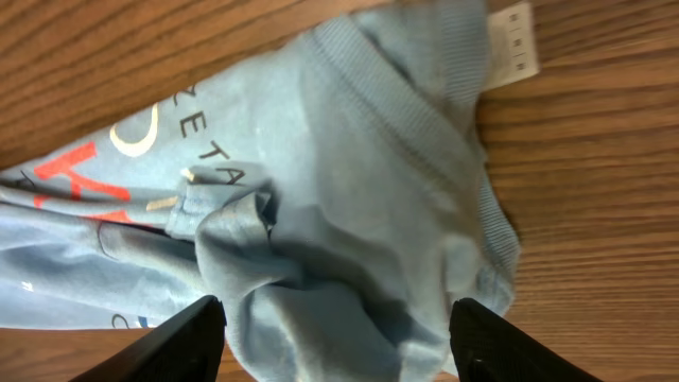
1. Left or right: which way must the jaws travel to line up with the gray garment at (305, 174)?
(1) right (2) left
2
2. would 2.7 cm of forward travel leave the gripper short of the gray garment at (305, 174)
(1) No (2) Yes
2
